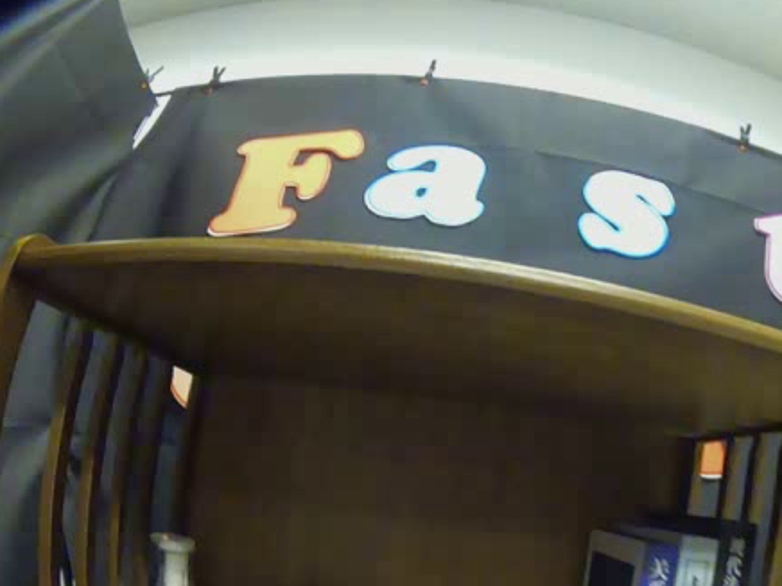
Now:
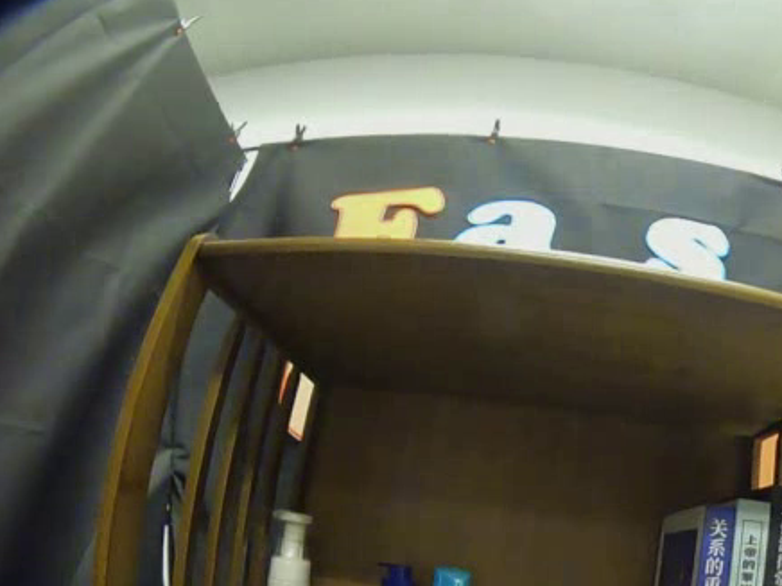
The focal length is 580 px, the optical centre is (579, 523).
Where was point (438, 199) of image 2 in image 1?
[357, 143]
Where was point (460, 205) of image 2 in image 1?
[380, 149]
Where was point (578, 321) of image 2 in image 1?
[505, 328]
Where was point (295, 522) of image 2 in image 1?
[177, 550]
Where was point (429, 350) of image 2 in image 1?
[318, 348]
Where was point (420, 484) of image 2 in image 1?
[314, 492]
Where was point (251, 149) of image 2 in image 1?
[163, 93]
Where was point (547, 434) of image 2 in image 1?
[459, 432]
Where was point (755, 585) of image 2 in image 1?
out of view
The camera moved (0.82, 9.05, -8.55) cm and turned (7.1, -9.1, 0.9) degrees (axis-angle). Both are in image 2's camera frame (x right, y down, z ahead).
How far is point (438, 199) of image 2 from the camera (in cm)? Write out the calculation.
In image 1: (357, 143)
Lens distortion: too large to triangulate
Estimated depth ≈ 104.6 cm
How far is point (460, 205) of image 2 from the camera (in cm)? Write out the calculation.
In image 1: (380, 149)
Lens distortion: too large to triangulate
Estimated depth ≈ 105.6 cm
